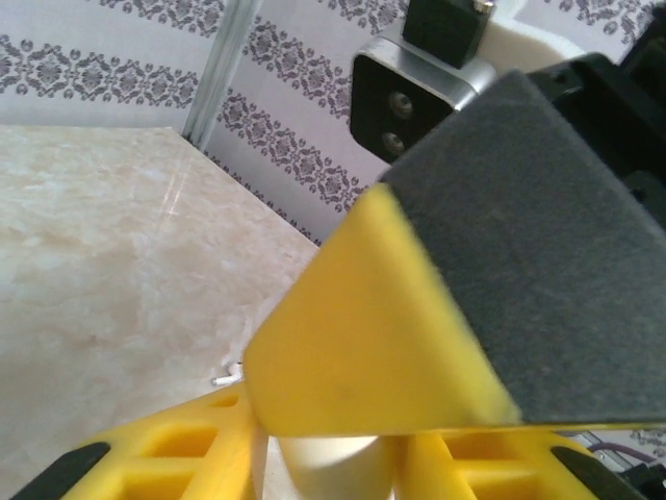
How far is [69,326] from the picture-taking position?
0.339 m

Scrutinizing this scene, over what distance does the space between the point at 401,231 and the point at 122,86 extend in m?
0.709

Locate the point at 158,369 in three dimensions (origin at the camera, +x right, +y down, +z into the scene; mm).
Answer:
(-144, 99, 349)

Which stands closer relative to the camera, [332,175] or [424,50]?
[424,50]

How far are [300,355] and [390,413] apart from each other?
0.057ft

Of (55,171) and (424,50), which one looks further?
(55,171)

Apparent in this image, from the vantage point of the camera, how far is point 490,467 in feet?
0.202

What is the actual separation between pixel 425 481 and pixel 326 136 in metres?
0.674

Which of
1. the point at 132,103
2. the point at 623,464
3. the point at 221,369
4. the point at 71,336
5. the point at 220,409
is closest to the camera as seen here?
the point at 220,409

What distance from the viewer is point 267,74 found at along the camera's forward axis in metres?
0.718

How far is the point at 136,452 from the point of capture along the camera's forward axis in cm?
6.2

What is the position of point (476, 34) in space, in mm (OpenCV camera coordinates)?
(42, -62, 115)

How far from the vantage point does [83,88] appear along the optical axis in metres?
0.582

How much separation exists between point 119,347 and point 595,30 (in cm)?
63.5

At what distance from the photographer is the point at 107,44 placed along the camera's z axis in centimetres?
57.0

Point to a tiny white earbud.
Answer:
[231,378]

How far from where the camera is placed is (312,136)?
27.84 inches

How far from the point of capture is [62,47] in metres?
0.527
